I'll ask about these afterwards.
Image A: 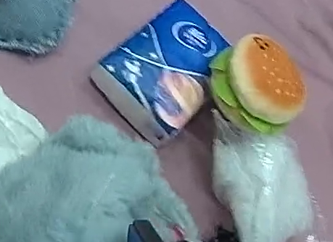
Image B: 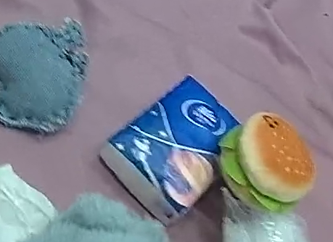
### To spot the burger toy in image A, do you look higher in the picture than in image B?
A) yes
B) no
A

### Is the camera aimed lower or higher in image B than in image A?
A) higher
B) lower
A

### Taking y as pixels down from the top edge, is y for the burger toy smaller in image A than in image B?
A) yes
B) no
A

